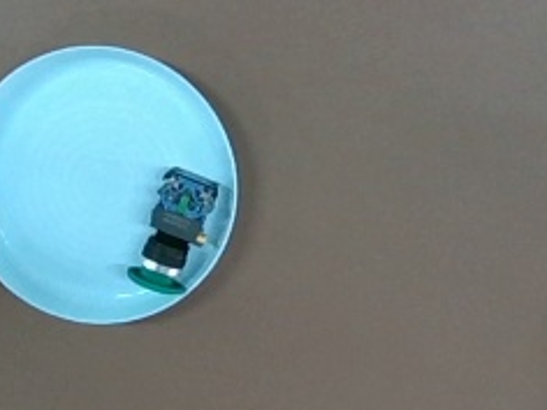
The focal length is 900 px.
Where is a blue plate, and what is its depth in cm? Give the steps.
Pixel: (75, 135)
Edge pixels: (97, 47), (97, 323)
Apparent span = 323 - 47 = 276 px
Actual span: about 18.4 cm
Depth = focal length * actual span / apparent span = 900 * 18.4 / 276 = 60.0 cm
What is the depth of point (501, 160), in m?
0.598
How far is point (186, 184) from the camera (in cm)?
57.7
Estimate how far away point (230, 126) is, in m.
0.599
